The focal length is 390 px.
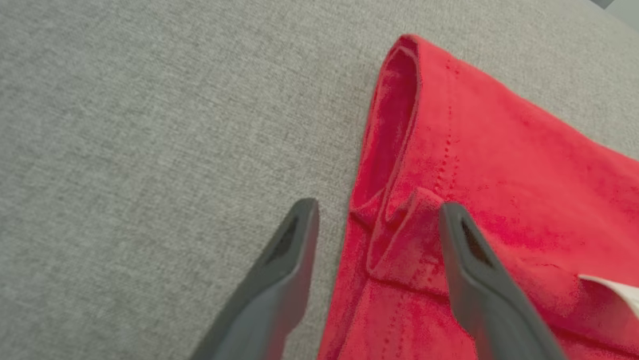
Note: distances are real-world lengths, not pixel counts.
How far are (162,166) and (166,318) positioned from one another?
0.143 ft

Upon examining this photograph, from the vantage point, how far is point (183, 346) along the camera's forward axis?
101 millimetres

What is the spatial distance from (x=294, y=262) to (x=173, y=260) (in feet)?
0.14

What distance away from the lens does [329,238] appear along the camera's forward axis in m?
0.12

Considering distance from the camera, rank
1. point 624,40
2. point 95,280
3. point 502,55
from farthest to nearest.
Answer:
point 624,40 > point 502,55 > point 95,280

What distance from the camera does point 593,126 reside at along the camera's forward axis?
0.19 metres

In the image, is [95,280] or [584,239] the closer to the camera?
[95,280]

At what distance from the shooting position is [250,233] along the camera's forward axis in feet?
0.39

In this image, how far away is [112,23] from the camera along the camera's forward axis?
0.14 meters

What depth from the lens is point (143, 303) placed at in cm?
10.4

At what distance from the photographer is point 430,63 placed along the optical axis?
13.3cm

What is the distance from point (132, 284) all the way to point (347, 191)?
68mm

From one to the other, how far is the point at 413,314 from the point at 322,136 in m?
0.07

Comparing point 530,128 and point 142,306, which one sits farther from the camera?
point 530,128

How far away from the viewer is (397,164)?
122 mm

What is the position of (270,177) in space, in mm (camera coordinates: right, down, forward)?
(-15, -1, 128)

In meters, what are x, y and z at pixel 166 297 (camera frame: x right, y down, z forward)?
(-0.040, 0.031, 0.106)

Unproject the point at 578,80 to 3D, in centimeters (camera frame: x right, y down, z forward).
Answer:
(15.2, -5.9, 21.2)

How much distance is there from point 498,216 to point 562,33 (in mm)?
187

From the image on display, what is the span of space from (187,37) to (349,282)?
0.10 meters

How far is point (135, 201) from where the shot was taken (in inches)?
4.48

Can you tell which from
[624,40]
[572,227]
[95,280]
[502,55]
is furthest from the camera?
[624,40]

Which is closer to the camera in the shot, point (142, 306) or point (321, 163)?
point (142, 306)
